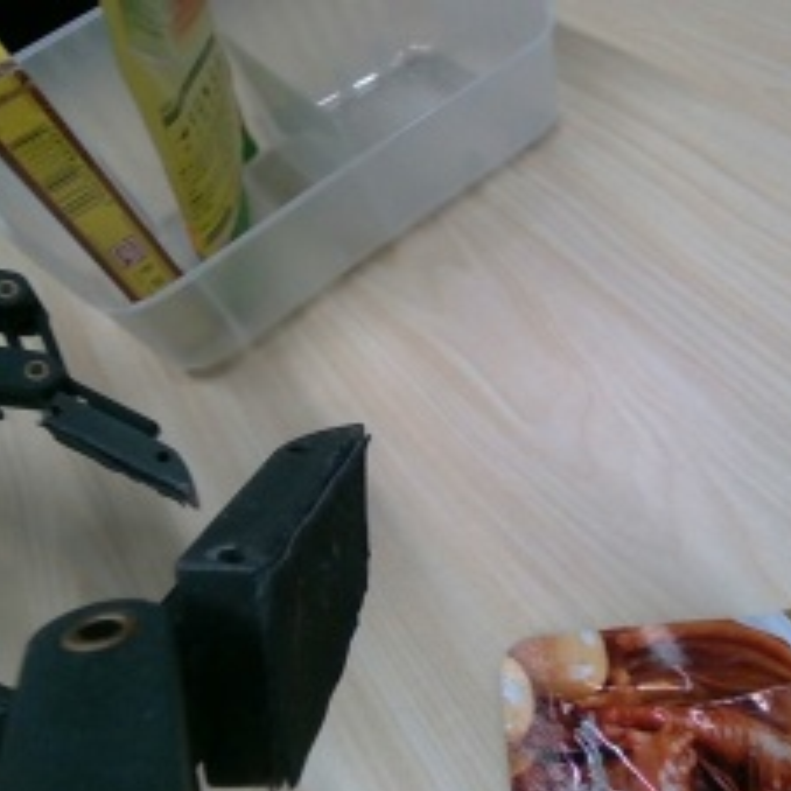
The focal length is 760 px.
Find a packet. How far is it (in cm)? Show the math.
Pixel: (1, 103)
Edge pixels: (26, 181), (75, 141)
Size in pixels = √((75 − 26)² + (181 − 141)²) = 63 px
Physical size ≈ 2.1 cm
Depth = focal length × physical size ÷ size in pixels = 760 × 2.1 ÷ 63 = 25.3 cm
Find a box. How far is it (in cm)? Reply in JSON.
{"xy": [393, 89], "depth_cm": 41.3}
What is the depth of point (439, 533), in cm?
25.5
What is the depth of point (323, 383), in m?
0.306
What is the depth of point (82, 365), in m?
0.348
